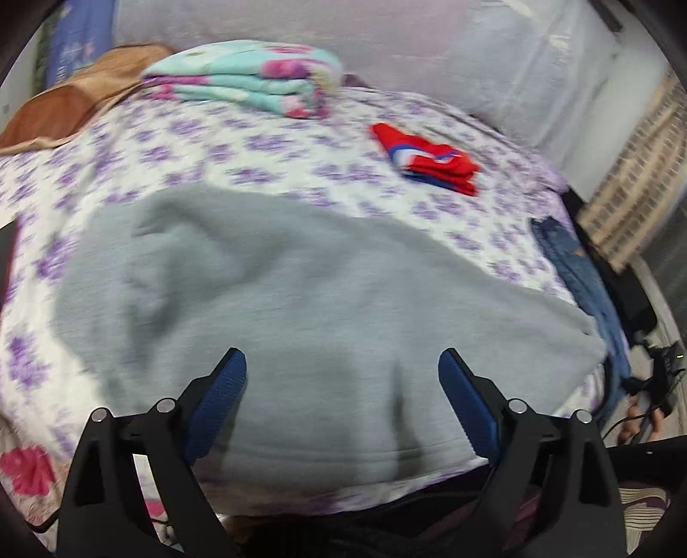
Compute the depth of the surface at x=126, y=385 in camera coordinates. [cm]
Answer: 8.6 cm.
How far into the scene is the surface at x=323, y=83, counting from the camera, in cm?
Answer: 39.8 cm.
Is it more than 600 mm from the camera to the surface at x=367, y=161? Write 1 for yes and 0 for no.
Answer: 0
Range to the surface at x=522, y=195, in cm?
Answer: 74.5 cm.
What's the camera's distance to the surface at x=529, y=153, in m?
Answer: 0.765 m.
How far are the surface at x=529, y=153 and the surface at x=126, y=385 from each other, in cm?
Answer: 122.5 cm.
